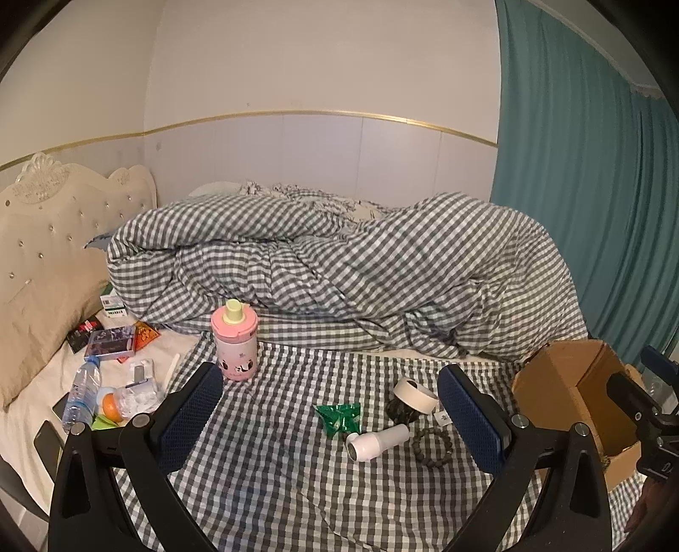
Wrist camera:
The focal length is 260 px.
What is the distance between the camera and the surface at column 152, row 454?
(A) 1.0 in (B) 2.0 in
(B) 2.0 in
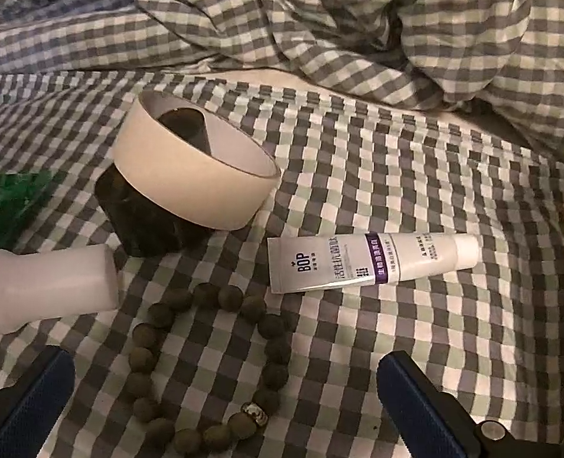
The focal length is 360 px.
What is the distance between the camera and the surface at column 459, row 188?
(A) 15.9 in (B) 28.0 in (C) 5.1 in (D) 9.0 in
(D) 9.0 in
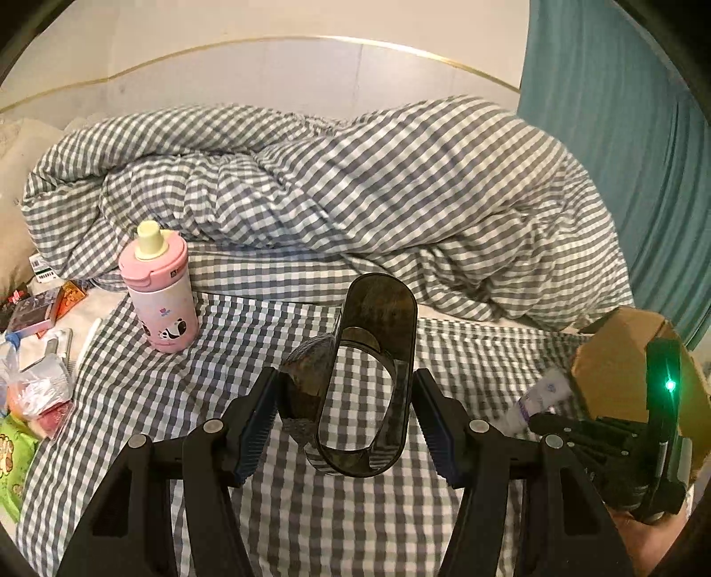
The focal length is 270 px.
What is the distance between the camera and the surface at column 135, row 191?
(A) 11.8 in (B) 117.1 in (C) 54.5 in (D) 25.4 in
(A) 11.8 in
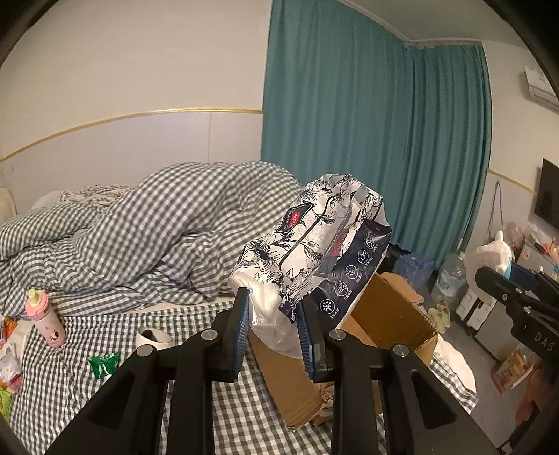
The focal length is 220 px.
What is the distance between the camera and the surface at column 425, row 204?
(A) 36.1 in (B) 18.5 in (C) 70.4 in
(C) 70.4 in
